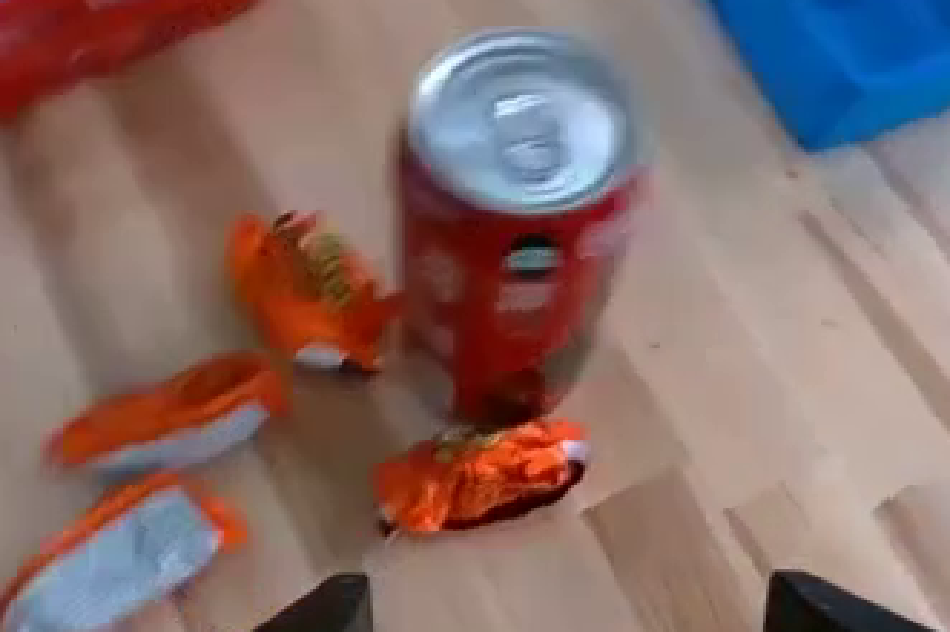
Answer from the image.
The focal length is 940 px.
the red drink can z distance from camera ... 21.2cm.
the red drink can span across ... 5.7cm.
